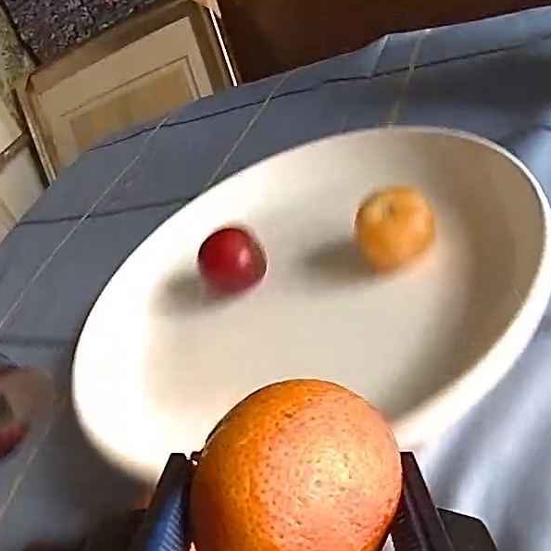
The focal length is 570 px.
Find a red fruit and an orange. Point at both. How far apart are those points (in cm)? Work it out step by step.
Red fruit: pixel (231, 259), depth ~ 31.1 cm
Orange: pixel (297, 481), depth ~ 9.6 cm
Gap across the image ~ 7.1 cm
Depth gap = 31.1 - 9.6 = 21.5 cm
Distance = sqrt(gap across the image**2 + depth gap**2) = sqrt(7.1**2 + 21.5**2) = 22.6 cm
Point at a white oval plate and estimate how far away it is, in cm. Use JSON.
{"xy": [420, 339], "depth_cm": 25.2}
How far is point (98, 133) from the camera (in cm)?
133.4
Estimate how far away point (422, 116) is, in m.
0.41
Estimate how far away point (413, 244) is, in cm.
27.4
